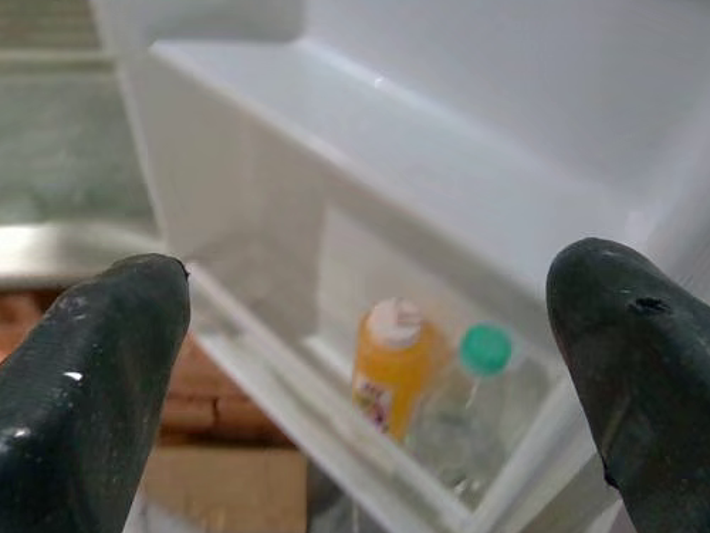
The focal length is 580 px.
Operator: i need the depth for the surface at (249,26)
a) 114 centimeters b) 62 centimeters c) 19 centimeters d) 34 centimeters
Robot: d
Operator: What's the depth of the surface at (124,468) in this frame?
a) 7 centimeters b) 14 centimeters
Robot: a
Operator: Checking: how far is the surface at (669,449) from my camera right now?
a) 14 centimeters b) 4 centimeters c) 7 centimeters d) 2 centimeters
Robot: c
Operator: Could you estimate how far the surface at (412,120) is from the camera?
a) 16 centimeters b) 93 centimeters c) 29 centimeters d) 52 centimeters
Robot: c
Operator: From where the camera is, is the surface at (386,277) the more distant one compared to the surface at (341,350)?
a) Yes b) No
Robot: b
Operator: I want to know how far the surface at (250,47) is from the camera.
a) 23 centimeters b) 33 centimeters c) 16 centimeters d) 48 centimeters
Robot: b
